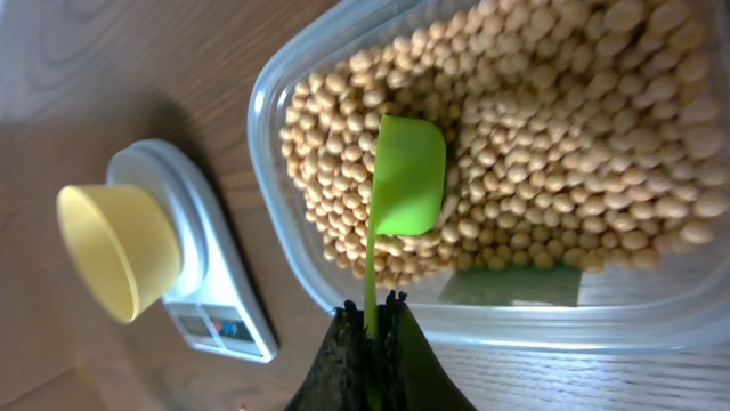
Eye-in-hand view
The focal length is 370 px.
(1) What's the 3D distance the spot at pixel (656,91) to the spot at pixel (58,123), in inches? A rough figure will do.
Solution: 25 inches
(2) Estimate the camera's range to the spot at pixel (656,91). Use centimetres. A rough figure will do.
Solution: 9 centimetres
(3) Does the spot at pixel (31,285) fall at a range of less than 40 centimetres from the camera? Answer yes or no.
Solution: No
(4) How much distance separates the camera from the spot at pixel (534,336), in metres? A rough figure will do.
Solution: 0.11 metres
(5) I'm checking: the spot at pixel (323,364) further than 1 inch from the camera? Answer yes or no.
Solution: Yes
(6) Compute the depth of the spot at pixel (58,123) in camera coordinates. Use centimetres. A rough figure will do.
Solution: 49 centimetres
